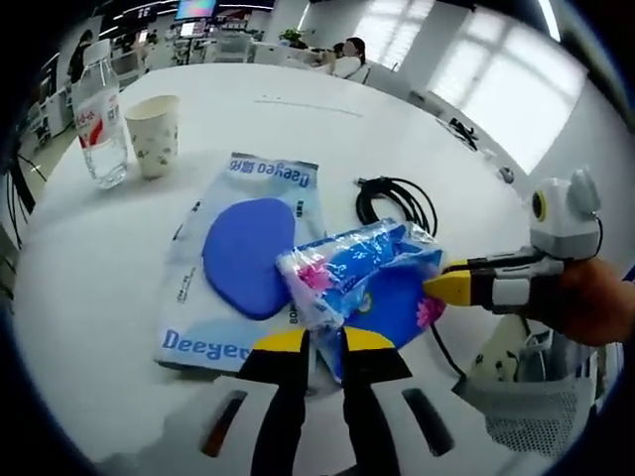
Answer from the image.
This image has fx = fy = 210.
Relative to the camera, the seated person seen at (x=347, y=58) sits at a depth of 162 centimeters.
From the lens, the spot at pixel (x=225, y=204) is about 18 centimeters away.
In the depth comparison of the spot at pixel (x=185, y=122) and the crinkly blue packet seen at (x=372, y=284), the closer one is the crinkly blue packet seen at (x=372, y=284).
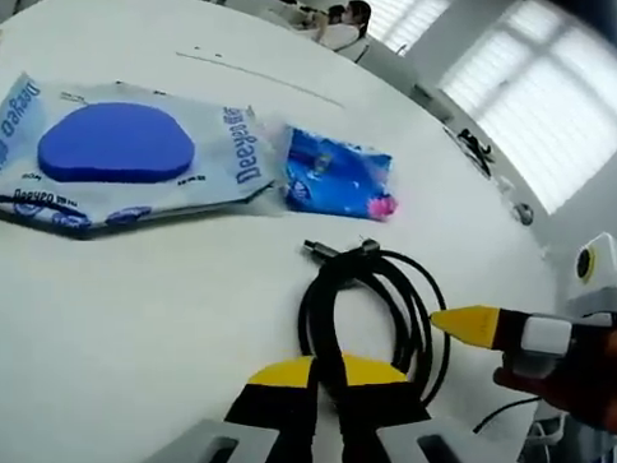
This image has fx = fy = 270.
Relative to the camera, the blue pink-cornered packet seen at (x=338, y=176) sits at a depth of 24 centimeters.
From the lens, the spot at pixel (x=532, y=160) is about 164 centimeters away.
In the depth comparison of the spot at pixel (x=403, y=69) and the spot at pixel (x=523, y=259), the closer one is the spot at pixel (x=523, y=259).
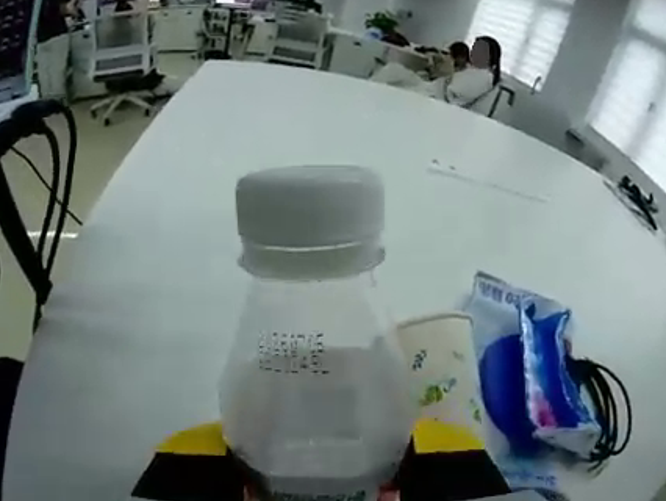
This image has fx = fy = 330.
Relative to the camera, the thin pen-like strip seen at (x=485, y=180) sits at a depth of 56 centimeters.
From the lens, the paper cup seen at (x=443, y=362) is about 17 centimeters away.
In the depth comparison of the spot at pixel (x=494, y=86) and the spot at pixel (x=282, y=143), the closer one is the spot at pixel (x=282, y=143).
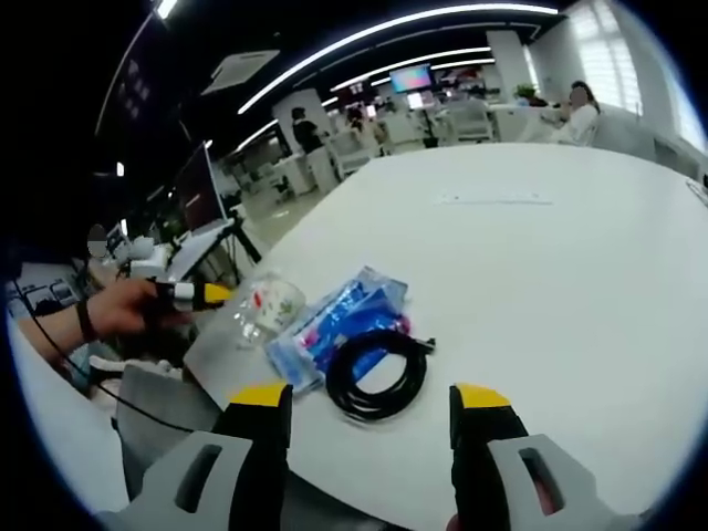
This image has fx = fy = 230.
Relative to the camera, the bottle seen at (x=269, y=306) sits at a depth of 35 centimeters.
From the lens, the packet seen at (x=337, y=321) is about 30 centimeters away.
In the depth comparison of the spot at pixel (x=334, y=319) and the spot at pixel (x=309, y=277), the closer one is the spot at pixel (x=334, y=319).
